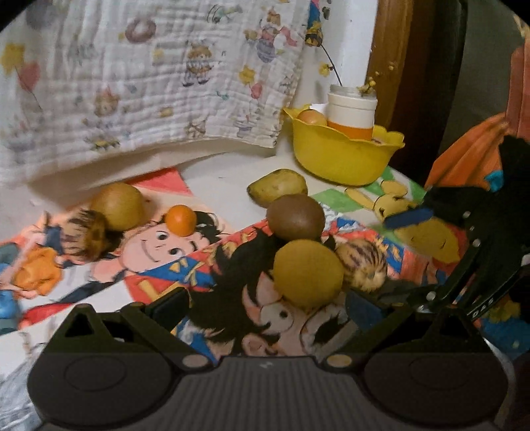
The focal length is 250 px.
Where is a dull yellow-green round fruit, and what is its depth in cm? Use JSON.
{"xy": [308, 273], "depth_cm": 18.3}
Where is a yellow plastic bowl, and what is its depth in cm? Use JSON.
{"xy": [335, 157], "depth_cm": 35.1}
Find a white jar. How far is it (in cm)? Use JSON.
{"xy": [350, 109], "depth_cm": 33.0}
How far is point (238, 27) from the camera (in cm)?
24.0
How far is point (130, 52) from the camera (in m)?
0.181
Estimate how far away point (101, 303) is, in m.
0.172
